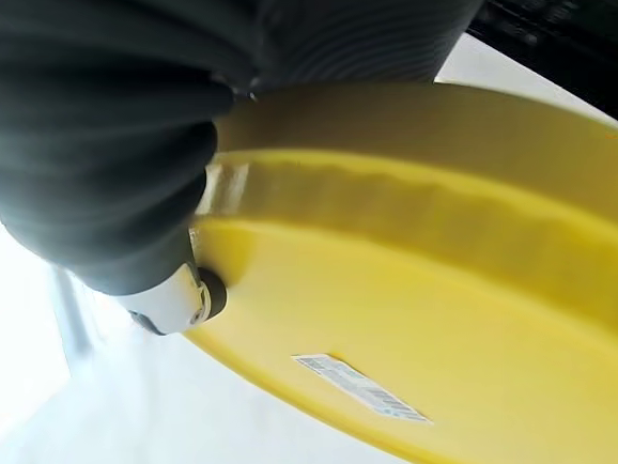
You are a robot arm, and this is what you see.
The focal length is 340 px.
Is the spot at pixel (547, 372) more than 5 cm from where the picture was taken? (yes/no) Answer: yes
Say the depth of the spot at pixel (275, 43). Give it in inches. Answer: 2.9 in
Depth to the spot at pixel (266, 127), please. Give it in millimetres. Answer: 82 mm
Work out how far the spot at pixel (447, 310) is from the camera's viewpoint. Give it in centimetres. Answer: 9.7 cm
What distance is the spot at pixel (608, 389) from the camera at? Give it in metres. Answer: 0.093 m
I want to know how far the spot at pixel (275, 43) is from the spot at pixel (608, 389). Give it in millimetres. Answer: 120 mm
